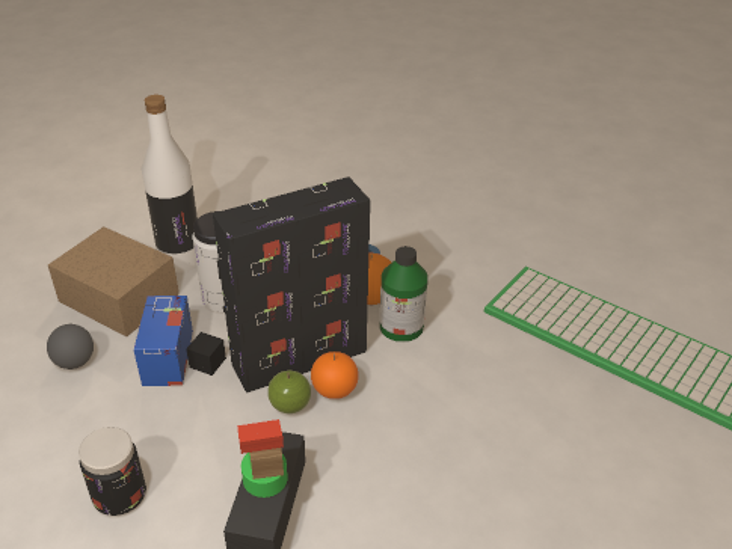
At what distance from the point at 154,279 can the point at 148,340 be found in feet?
0.486

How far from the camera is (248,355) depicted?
1096 mm

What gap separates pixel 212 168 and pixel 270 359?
610 mm

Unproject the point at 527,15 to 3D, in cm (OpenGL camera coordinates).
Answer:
(42.8, 68.9, -220.8)

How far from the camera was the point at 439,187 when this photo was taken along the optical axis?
1558 mm

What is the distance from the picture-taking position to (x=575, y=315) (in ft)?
4.135

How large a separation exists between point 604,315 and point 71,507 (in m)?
0.812

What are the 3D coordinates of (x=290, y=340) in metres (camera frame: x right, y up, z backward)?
(-0.105, -0.091, -1.117)

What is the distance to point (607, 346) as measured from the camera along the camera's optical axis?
3.960ft

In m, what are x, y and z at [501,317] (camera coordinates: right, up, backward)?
(0.208, -0.067, -1.263)

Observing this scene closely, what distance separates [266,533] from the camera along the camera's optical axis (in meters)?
0.902

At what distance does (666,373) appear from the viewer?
1171 millimetres

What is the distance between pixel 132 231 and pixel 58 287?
215 mm

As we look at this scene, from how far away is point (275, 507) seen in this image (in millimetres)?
928

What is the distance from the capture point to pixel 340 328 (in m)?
1.151

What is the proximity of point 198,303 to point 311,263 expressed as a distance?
0.313m

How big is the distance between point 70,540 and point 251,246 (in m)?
0.418

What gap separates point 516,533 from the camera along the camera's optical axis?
97.8 cm
